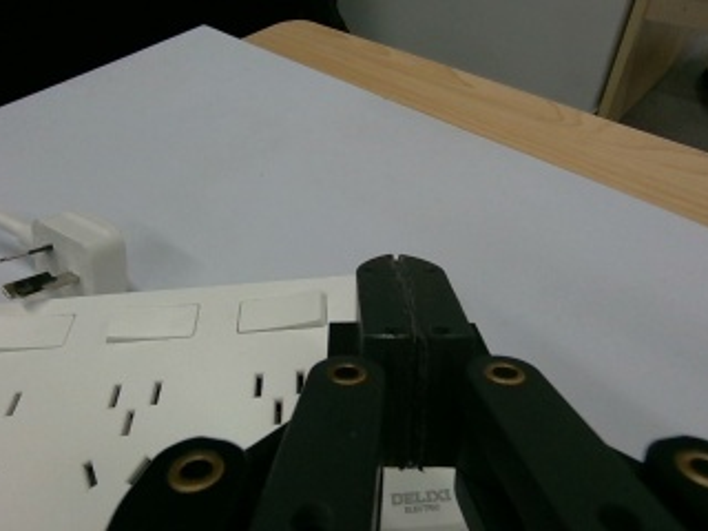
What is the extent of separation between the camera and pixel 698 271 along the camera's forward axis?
0.196 m

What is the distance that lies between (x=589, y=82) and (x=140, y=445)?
4.414 ft

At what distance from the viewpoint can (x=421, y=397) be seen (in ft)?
0.257

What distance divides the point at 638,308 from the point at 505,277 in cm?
5.1

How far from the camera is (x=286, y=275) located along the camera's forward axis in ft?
0.681

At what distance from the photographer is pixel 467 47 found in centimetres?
133.9

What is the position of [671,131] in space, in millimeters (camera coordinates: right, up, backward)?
(863, 364, -1298)

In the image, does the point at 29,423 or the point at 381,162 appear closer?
the point at 29,423

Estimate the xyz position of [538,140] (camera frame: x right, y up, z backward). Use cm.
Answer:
(11.6, 7.8, -30.1)

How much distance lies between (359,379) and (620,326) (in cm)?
14.7

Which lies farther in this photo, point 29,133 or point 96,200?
point 29,133

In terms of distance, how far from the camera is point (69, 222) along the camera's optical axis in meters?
0.186

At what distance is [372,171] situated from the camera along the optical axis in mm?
255

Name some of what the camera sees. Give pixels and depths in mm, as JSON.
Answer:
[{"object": "white power strip", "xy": [107, 408], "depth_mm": 142}, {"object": "white plug", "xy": [74, 253], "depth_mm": 180}]

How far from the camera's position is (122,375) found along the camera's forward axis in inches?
5.90

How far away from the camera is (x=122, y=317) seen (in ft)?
0.538

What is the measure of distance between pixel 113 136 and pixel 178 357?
0.202m
